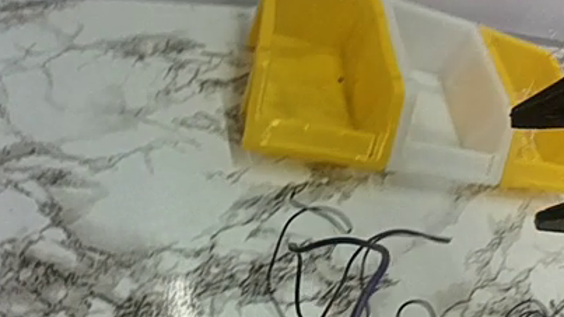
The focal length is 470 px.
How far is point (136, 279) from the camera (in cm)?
27.7
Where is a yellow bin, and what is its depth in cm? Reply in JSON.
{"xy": [325, 94], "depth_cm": 45.9}
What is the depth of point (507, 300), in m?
0.375
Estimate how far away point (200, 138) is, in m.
0.374
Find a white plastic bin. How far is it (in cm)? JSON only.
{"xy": [437, 44], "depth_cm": 51.6}
